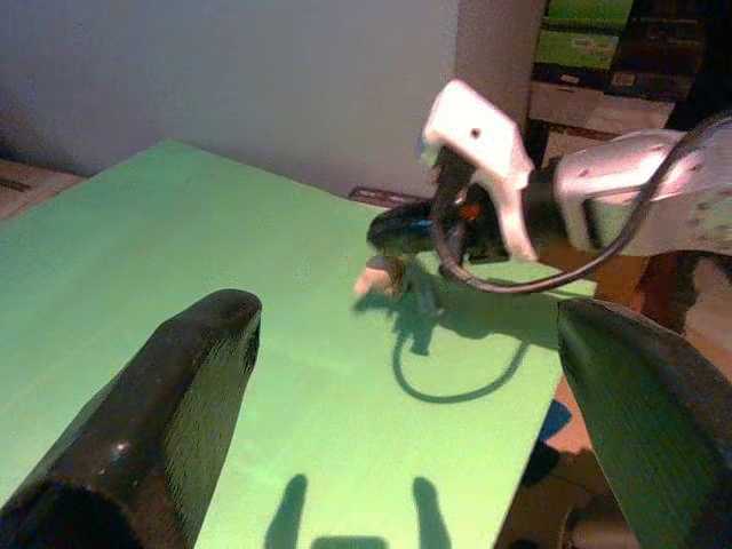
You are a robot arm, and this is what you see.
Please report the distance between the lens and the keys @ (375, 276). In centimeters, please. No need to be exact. 39 centimeters
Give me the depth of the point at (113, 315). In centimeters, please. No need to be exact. 43 centimeters
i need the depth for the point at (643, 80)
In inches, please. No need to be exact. 31 inches
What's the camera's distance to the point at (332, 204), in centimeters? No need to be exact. 54 centimeters
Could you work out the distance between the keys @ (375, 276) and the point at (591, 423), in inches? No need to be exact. 12 inches
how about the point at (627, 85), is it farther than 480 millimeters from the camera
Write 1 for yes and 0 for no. 1
